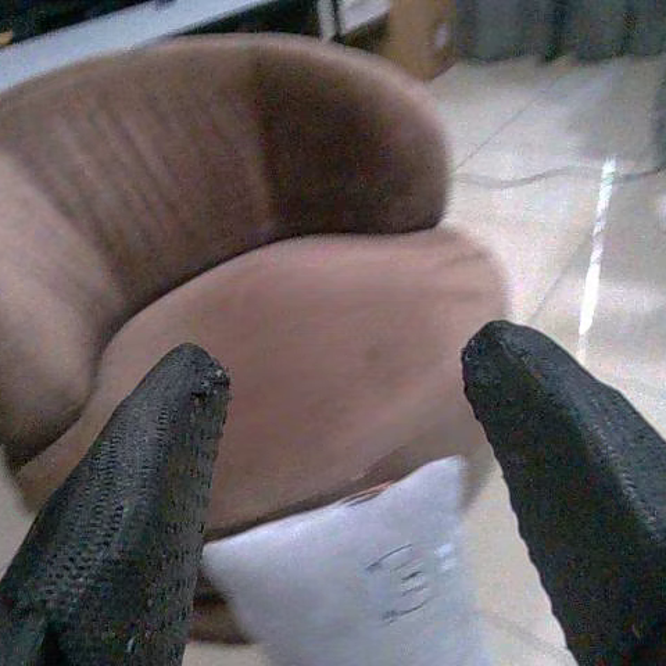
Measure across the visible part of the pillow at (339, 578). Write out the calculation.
True size ~ 24.6 cm
Endpoints: (223, 594), (461, 562)
Size in pixels = sqrt((461 - 223)**2 + (594 - 562)**2) = 240 px
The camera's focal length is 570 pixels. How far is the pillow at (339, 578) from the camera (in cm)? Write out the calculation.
Depth = focal length * true size / size in pixels = 570 * 24.6 / 240 = 58.4 cm
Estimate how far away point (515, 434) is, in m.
0.086
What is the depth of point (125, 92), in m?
0.901
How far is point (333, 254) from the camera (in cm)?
92.2
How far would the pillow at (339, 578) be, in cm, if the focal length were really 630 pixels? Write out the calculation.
Depth = focal length * true size / size in pixels = 630 * 24.6 / 240 = 64.6 cm
